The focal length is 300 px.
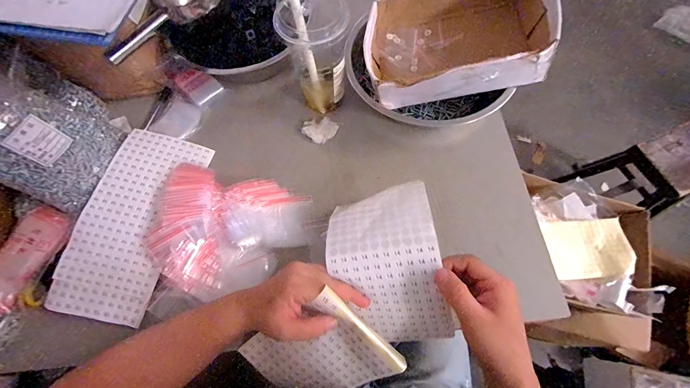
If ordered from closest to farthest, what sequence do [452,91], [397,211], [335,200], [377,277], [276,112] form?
1. [377,277]
2. [397,211]
3. [452,91]
4. [335,200]
5. [276,112]

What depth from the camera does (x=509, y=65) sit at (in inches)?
14.44

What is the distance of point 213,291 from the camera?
0.393m

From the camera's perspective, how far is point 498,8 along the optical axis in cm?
43.4

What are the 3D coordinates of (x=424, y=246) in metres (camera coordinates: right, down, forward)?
(0.085, 0.057, 0.324)

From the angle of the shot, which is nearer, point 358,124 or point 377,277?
point 377,277

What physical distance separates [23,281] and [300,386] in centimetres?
38.5

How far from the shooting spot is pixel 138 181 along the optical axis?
16.96 inches

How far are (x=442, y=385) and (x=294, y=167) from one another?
0.431 m

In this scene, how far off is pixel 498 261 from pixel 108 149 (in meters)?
0.558

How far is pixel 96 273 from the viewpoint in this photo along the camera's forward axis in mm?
391

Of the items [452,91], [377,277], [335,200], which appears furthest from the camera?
[335,200]

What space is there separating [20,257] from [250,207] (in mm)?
293

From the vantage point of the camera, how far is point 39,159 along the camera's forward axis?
1.193 ft

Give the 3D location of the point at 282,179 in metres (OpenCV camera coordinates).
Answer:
(-0.096, -0.023, 0.465)

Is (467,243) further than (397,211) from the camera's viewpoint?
Yes

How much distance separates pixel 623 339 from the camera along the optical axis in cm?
72.7

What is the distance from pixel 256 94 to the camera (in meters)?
0.511

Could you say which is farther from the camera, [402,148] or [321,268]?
[402,148]

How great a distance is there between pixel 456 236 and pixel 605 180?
120.2 centimetres

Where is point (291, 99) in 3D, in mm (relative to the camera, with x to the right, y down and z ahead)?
(-90, -158, 506)

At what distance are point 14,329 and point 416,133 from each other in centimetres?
60.7

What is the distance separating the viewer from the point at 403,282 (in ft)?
1.074
